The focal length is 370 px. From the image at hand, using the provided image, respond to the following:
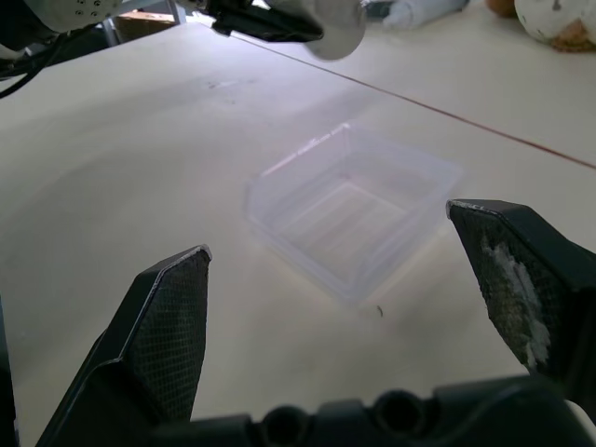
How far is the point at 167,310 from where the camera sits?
74 millimetres

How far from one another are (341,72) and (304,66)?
62 mm

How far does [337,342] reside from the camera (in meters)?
0.180

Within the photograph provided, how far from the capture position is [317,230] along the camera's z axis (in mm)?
238

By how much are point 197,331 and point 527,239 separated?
0.072 metres

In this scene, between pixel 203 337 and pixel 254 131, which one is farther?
pixel 254 131

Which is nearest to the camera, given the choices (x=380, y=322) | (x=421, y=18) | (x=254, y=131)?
(x=380, y=322)

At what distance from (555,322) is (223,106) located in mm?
397

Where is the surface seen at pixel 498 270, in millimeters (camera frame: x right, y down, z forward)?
(43, 10, 77)

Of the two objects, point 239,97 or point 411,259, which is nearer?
point 411,259

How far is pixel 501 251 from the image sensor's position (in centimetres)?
7.5

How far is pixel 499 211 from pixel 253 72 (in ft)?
1.496

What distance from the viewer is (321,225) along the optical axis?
243 mm

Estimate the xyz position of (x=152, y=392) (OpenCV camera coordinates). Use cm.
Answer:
(-2.5, 3.0, 6.4)

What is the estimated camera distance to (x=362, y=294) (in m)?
0.198

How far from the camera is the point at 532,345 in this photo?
0.222 ft

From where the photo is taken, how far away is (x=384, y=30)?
0.532 meters

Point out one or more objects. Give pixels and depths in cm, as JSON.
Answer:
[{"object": "box", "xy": [349, 219], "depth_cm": 24.8}]
